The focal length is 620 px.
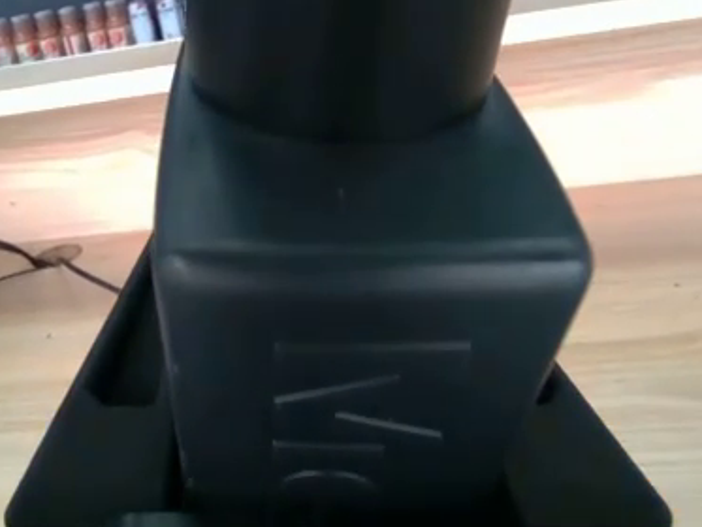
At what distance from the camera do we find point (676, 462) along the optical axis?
31.3 cm

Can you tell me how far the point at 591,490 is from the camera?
0.244 feet

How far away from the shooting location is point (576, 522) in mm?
70

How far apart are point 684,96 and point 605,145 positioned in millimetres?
64

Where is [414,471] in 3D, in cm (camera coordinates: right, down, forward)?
(0.7, 2.3, 6.9)

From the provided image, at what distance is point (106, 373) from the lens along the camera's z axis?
79 mm

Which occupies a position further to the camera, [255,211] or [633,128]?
[633,128]

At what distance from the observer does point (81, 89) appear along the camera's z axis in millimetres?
429

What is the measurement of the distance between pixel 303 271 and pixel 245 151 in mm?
16

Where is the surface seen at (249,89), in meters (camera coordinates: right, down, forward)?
(-0.010, -0.017, 0.059)

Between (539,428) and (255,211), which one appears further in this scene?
(539,428)

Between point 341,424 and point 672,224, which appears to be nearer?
point 341,424

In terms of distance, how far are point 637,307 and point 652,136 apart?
19.4 centimetres

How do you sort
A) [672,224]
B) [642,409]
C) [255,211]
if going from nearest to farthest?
[255,211] < [642,409] < [672,224]

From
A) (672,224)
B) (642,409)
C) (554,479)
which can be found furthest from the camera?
(672,224)

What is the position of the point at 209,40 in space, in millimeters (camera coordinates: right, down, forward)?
(-14, -22, 59)

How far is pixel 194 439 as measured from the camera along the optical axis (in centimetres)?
6.2

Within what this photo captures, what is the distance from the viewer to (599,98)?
0.52 m

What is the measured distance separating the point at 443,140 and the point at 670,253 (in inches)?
17.91

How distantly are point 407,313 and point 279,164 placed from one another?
1.8 centimetres

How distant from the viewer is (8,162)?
0.54 m

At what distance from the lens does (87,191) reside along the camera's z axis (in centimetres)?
55.8

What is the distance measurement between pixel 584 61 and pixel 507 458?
490 millimetres
